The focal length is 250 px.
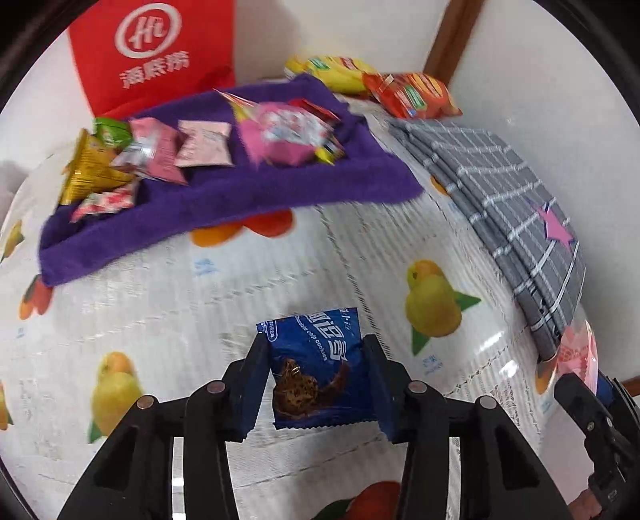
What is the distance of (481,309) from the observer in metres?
0.175

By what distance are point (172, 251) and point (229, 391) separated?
0.136 m

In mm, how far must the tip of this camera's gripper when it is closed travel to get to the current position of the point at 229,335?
56

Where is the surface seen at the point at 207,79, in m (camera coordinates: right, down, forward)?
(-0.153, -0.280, 0.235)

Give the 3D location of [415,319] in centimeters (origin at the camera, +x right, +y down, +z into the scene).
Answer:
(7.1, 2.9, 16.5)

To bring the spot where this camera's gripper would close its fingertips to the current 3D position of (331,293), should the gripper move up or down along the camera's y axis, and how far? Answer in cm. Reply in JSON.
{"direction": "up", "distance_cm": 2.5}

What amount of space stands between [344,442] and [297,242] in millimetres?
141

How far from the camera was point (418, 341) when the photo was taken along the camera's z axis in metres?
0.157

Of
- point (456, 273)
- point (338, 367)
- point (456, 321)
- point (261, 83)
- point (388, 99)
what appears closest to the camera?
point (338, 367)

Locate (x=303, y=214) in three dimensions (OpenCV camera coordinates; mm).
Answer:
(-10, -51, 194)

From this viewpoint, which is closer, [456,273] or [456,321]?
[456,321]

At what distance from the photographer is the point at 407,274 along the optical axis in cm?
18.1

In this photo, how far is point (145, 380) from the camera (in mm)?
122

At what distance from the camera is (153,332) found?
0.451 feet

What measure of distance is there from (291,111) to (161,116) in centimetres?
20.9

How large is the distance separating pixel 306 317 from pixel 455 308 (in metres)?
0.128

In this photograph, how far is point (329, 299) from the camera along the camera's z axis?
0.539 ft

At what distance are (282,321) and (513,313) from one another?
0.213 metres

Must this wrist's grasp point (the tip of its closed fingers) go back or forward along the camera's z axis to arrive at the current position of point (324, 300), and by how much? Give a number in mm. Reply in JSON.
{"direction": "forward", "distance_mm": 33}

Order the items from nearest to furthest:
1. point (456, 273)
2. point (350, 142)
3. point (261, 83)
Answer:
point (456, 273), point (350, 142), point (261, 83)

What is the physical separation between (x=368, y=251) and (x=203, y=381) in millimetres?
148

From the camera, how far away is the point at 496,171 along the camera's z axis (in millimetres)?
252

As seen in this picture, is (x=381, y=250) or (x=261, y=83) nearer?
(x=381, y=250)

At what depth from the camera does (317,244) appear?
0.600ft

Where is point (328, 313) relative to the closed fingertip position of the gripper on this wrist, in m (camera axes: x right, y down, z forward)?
(0.006, -0.018, -0.011)

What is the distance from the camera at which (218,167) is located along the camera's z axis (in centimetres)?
20.6

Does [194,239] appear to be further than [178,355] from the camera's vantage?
Yes
